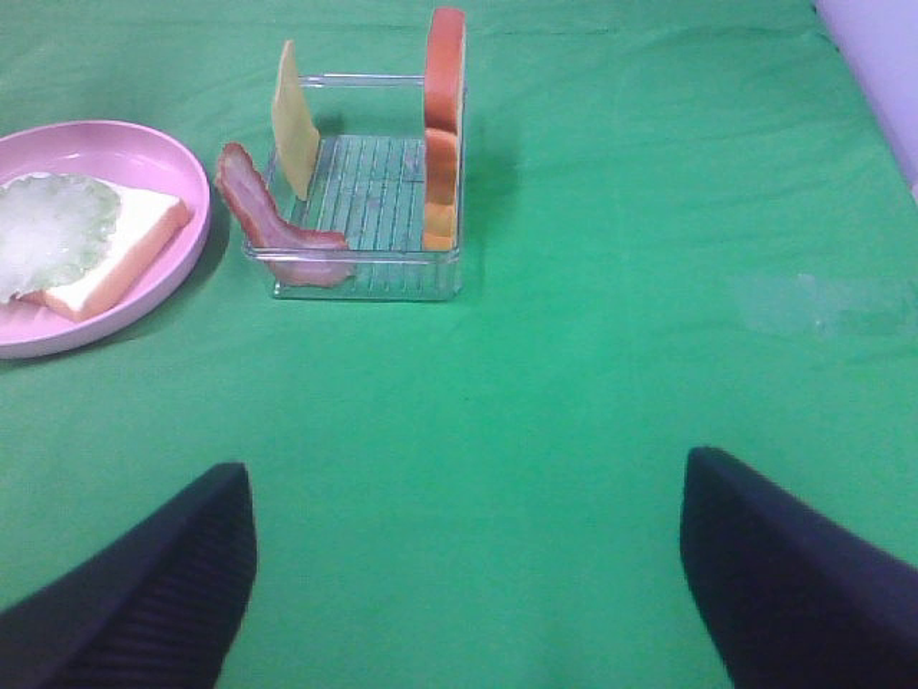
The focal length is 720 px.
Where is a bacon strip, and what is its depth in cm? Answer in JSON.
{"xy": [244, 190], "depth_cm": 43.5}
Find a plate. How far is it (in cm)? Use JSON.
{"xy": [129, 154], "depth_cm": 54.4}
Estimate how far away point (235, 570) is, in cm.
10.9
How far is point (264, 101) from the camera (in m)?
0.609
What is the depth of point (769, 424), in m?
0.411
